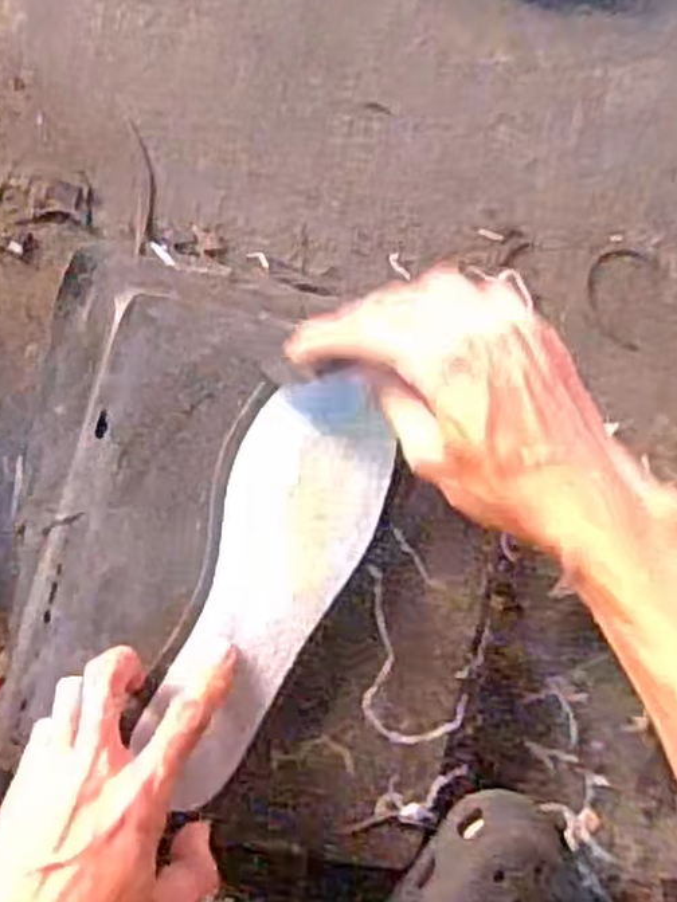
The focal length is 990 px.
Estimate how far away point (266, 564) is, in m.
0.515
